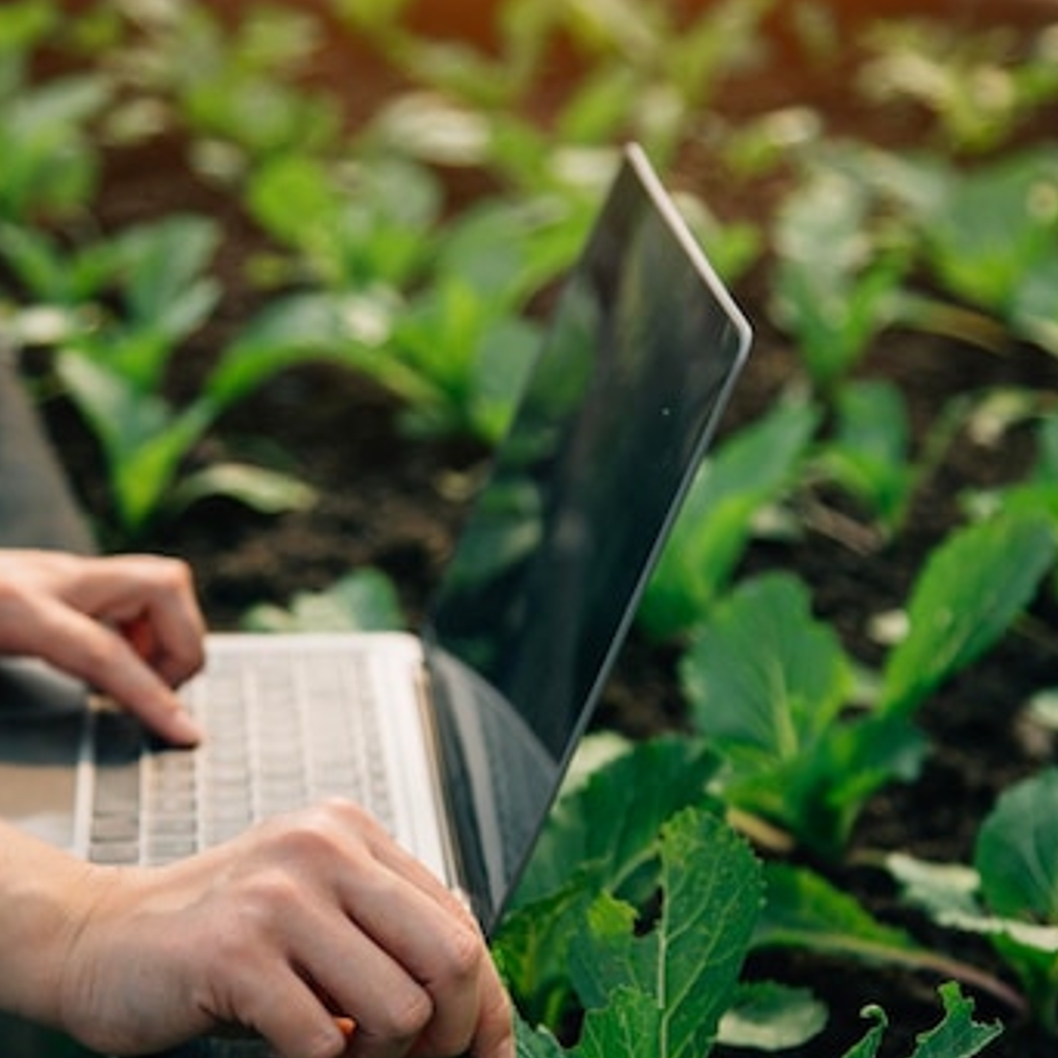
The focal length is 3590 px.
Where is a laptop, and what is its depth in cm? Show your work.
Position in the image: (477, 635)
Endpoints: (94, 858), (750, 338)
Span in the image = sqrt((750 - 94)**2 + (858 - 338)**2) = 837 px
Physical span ~ 32.8 cm
Distance from the camera = focal length * physical span / span in the image = 3590 * 32.8 / 837 = 140.7 cm
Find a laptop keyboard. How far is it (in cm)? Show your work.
Position in the image: (239, 756)
Endpoints: (91, 818), (372, 700)
Span in the image = sqrt((372 - 91)**2 + (818 - 700)**2) = 305 px
Physical span ~ 12.2 cm
Distance from the camera = focal length * physical span / span in the image = 3590 * 12.2 / 305 = 143.6 cm
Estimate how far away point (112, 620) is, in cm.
145.7
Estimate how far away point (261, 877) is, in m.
1.16
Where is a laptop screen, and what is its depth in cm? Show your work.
Position in the image: (573, 518)
Endpoints: (487, 920), (666, 196)
Span in the image = sqrt((666 - 487)**2 + (920 - 196)**2) = 746 px
Physical span ~ 28.4 cm
Distance from the camera = focal length * physical span / span in the image = 3590 * 28.4 / 746 = 136.7 cm
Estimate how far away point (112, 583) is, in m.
1.44
